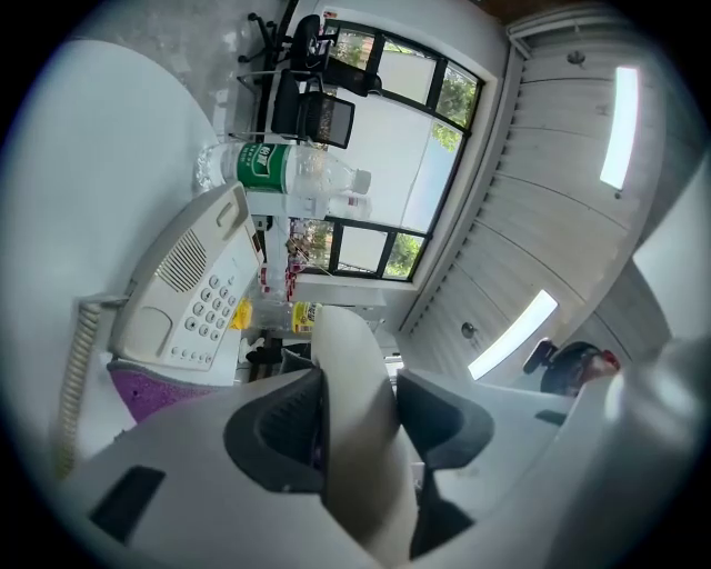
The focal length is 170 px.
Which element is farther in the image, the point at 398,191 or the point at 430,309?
the point at 430,309

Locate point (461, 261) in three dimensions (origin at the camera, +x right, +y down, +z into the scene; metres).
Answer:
(1.654, -0.380, 2.400)

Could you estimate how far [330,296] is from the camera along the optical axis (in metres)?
2.379

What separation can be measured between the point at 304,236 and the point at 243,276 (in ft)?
7.555

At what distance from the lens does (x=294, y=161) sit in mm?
160

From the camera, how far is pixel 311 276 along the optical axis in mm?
2632

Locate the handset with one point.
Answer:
[350,355]

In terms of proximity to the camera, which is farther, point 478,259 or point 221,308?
point 478,259

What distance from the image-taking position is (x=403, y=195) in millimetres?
2239

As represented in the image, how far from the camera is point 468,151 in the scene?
5.732ft

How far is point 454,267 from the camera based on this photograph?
2.532 m

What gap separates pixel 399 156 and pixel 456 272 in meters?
1.953

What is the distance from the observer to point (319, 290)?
2415 millimetres

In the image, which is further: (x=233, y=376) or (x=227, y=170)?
(x=233, y=376)

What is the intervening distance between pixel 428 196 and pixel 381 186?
77.3cm

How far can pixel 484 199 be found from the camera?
190.9cm

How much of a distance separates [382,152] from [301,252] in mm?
1777

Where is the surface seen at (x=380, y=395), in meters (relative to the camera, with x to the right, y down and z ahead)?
(0.013, 0.062, 0.084)
